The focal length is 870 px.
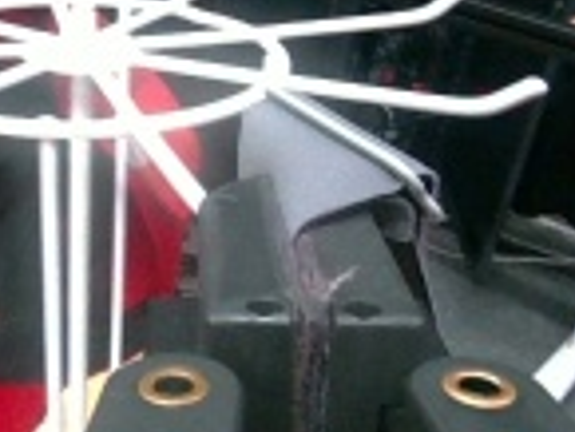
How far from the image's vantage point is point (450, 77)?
2132 millimetres

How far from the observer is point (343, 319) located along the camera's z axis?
0.082 m

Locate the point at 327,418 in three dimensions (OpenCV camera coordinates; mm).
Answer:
(4, 19, 83)

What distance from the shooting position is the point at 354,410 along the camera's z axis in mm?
83

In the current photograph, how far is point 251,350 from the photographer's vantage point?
3.23 inches

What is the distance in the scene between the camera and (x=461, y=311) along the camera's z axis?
1.939m

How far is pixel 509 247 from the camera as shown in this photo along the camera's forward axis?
7.204 feet

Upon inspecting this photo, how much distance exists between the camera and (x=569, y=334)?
192.7 cm

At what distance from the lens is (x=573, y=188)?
225.5 centimetres

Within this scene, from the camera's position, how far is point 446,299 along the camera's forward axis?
1970 millimetres
